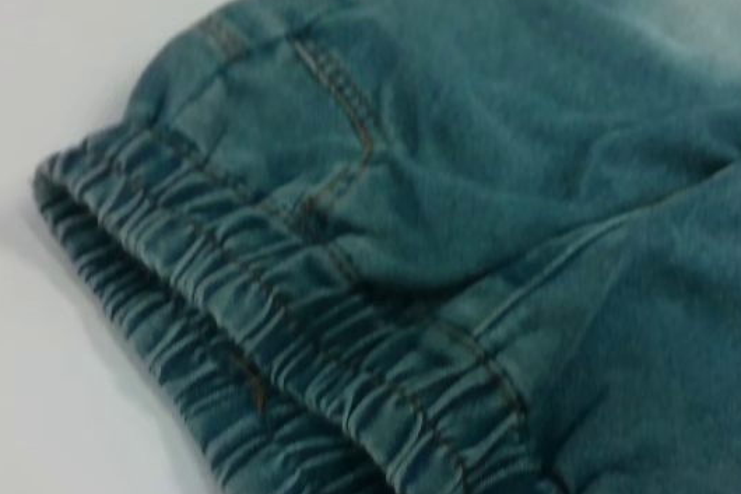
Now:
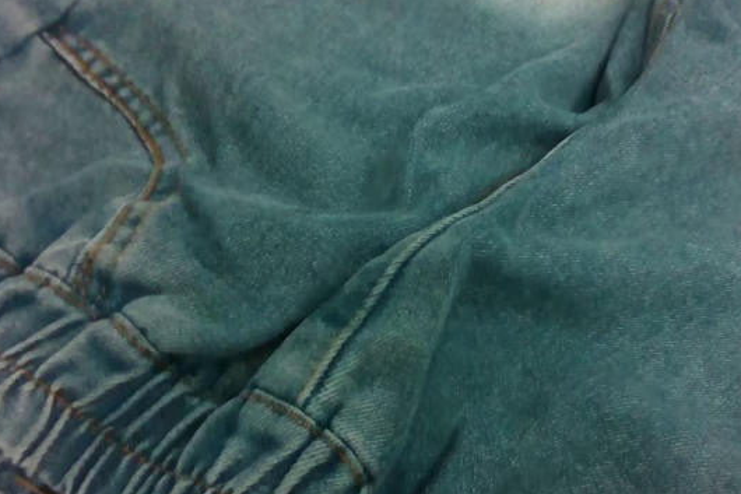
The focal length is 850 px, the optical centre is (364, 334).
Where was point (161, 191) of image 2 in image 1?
[372, 161]
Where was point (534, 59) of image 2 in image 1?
[707, 107]
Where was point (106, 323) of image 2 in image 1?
[320, 249]
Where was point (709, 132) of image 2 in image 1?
out of view
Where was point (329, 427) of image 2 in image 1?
[493, 358]
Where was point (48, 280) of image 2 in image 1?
[278, 211]
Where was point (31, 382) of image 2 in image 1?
[257, 283]
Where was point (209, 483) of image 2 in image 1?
[386, 379]
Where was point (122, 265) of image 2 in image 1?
[337, 208]
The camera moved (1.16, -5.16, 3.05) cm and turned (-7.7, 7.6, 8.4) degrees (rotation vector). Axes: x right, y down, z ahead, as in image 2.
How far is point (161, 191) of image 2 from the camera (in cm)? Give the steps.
In image 1: (372, 161)
Lens distortion: small
Corrected for the turn = (372, 161) rotated by (7.7, -7.6, -8.4) degrees = (222, 45)
Parallax in y = 45 - 191 = -146 px
Pixels from centre = 45 - 334 = -289 px
Depth = (focal length × move down - pixels from centre × move ahead) / parallax = (850 × (-5.16) - (-289) × 3.05) / (-146) = (-4386 - (-881.45)) / (-146) = -3504.55 / (-146) = 24.0 cm
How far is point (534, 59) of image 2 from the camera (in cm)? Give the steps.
In image 1: (707, 107)
Lens distortion: small
Corrected for the turn = (707, 107) rotated by (7.7, -7.6, -8.4) degrees = (551, -49)
Parallax in y = -49 - 59 = -108 px
Pixels from centre = -49 - 334 = -383 px
Depth = (focal length × move down - pixels from centre × move ahead) / parallax = (850 × (-5.16) - (-383) × 3.05) / (-108) = (-4386 - (-1168.15)) / (-108) = -3217.85 / (-108) = 29.8 cm
